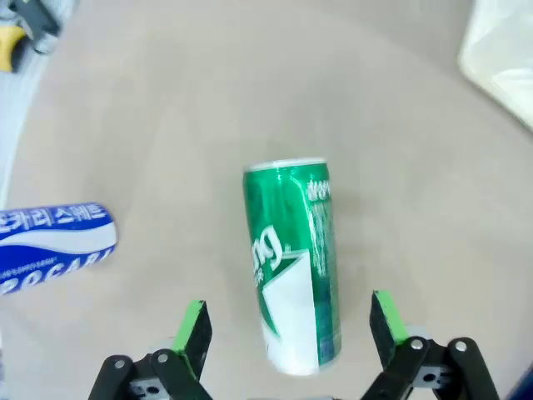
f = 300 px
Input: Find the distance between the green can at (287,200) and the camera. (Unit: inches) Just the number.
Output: 5.4
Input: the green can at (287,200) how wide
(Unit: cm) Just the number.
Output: 4.2
